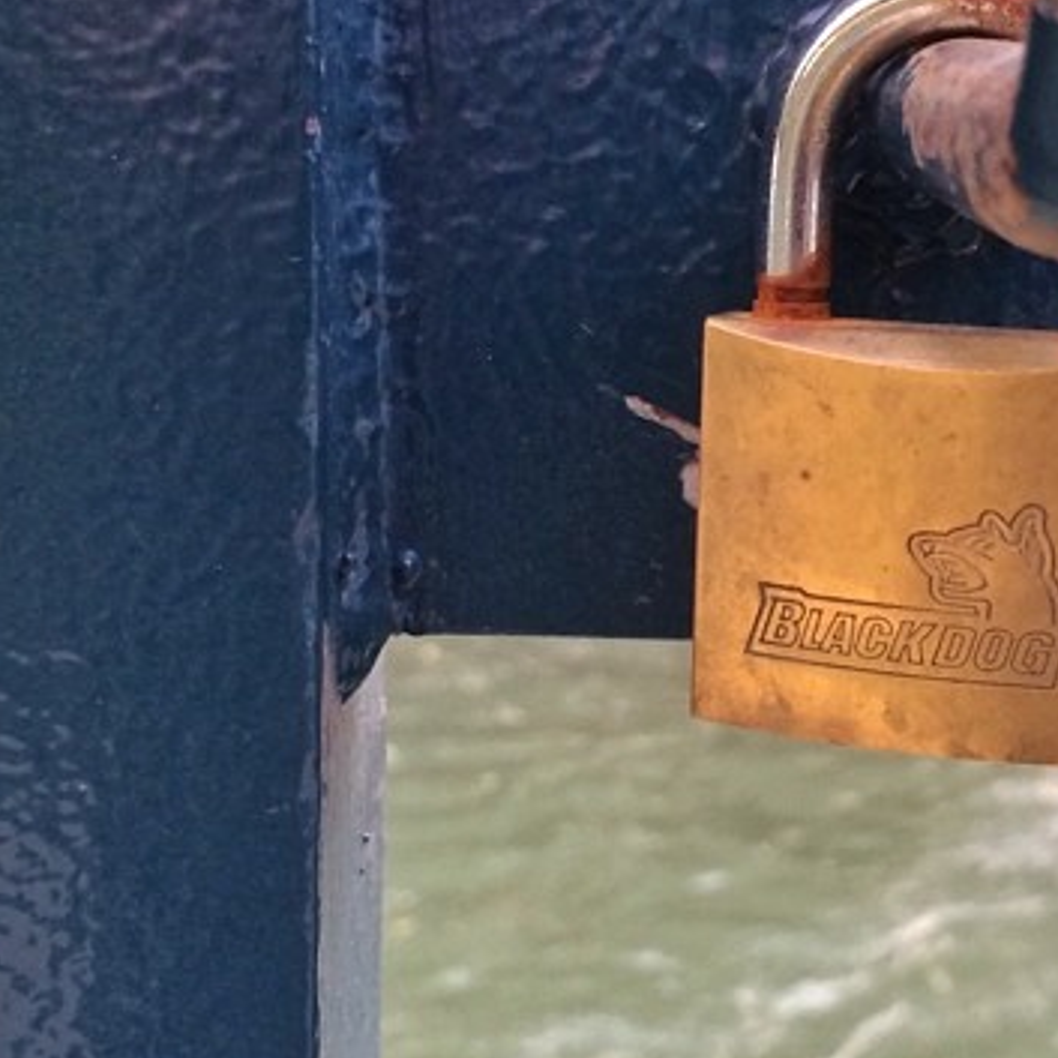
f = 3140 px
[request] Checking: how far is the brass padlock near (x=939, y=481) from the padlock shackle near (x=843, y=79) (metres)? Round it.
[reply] Estimated: 0.04 metres.
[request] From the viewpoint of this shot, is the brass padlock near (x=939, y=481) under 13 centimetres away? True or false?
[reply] False
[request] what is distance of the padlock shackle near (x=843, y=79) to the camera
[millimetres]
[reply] Roughly 258 millimetres from the viewpoint.
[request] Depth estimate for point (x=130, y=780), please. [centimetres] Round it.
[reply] It's 26 centimetres away.
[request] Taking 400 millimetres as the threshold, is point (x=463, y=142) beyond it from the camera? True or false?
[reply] False
